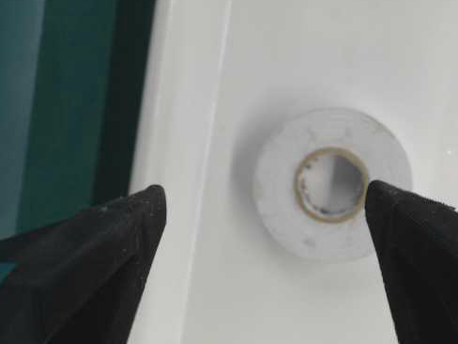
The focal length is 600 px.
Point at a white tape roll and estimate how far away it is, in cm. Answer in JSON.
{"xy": [315, 166], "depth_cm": 29.0}
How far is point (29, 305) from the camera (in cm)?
8.9
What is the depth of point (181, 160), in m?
0.30
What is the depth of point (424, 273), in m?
0.12
